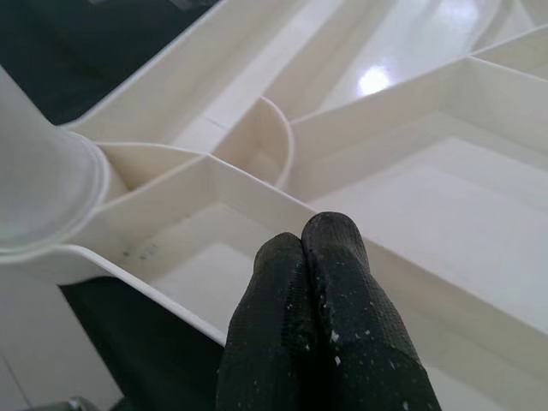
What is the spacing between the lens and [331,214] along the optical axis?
0.097 m

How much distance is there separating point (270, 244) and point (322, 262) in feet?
0.061

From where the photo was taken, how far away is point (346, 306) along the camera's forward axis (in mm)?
61

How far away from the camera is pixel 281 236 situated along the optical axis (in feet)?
0.301

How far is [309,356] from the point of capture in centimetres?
5.8

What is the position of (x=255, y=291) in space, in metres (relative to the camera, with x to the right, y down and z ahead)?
(-0.004, 0.017, 0.069)

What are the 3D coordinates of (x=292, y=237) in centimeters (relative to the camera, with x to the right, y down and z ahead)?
(0.4, 0.9, 9.1)

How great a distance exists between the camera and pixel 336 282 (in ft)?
0.216

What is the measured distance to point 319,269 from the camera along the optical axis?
0.232 feet

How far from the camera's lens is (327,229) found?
88 mm

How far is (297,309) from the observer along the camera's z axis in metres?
0.063

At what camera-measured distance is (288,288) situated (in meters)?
0.066

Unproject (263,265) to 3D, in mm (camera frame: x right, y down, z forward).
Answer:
(-3, 14, 77)
